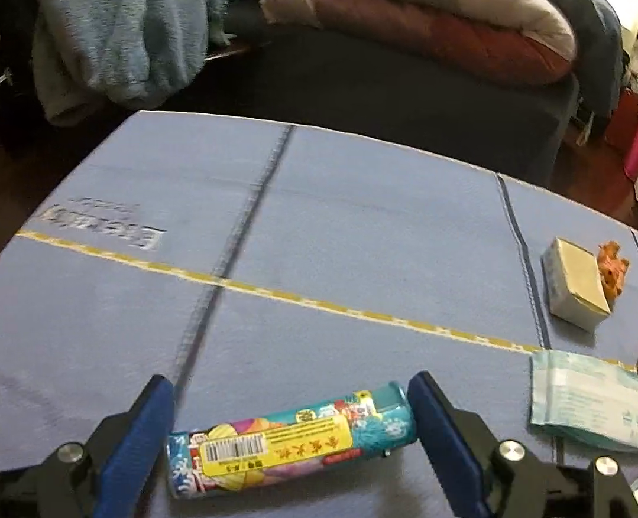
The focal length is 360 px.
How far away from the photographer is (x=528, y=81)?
0.401 meters

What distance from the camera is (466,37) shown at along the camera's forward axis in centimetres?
41.1

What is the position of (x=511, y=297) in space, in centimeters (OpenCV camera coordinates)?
(10.3, 1.9, 17.5)

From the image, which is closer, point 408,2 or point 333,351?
point 333,351

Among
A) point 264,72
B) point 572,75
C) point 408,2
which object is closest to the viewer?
point 572,75

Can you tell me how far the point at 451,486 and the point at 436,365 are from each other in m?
0.074

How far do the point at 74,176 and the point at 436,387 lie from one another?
9.58 inches

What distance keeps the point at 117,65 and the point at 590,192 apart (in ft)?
6.123

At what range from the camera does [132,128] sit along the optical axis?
0.247 metres

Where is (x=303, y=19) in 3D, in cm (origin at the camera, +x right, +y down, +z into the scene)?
(-2.1, -42.8, 54.7)

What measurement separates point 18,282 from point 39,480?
5.52 inches

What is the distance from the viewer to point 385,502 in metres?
0.103

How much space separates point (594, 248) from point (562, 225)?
3.3 cm

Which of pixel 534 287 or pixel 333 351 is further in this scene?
pixel 534 287

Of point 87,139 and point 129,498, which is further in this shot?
point 87,139

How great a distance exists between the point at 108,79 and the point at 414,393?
1.608 feet

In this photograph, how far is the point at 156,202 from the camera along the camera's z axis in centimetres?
19.0

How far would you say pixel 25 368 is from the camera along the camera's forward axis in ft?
0.370

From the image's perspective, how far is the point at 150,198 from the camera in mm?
192

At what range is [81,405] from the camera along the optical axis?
110 mm

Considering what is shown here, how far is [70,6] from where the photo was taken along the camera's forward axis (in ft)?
0.974

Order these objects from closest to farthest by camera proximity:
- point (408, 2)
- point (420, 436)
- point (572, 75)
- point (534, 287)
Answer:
1. point (420, 436)
2. point (534, 287)
3. point (572, 75)
4. point (408, 2)

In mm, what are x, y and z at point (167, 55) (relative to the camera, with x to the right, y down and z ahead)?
(-219, -309, 448)
